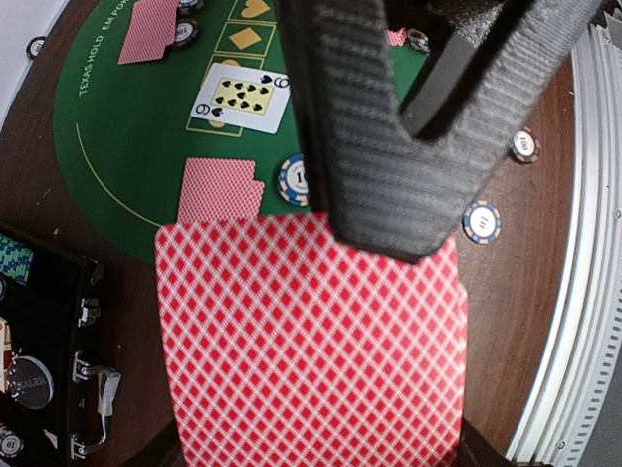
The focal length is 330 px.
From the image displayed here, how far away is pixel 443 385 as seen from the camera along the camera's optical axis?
0.205ft

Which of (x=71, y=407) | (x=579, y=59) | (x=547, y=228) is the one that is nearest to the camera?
(x=71, y=407)

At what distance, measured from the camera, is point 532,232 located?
0.28 meters

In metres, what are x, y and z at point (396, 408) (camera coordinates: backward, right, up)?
(-0.062, 0.018, -0.037)

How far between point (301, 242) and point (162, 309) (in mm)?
32

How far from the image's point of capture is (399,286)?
0.06 m

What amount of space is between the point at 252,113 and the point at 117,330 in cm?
24.4

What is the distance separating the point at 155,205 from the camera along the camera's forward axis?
287 millimetres

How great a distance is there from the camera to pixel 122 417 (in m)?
0.27

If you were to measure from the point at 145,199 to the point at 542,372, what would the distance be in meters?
0.43

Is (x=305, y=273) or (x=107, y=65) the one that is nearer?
(x=305, y=273)

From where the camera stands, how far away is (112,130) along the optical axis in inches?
11.64

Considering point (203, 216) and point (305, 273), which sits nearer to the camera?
point (305, 273)

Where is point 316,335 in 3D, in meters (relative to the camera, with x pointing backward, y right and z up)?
(-0.063, 0.001, -0.020)

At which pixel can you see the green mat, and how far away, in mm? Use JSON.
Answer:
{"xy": [100, 142], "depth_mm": 295}

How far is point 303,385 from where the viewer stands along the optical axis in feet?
0.21

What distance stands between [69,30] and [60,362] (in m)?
0.41

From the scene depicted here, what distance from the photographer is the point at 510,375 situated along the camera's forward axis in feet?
0.88
